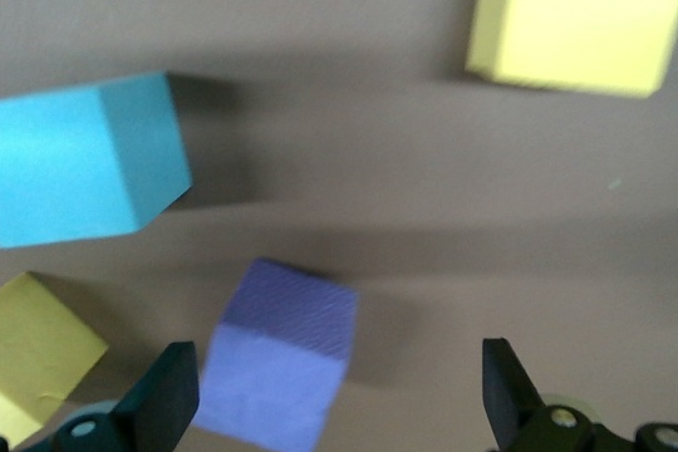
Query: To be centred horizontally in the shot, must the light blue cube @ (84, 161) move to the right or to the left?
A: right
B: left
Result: A
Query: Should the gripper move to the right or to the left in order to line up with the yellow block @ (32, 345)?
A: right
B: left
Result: B
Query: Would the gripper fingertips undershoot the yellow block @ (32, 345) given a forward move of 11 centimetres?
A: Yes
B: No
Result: B
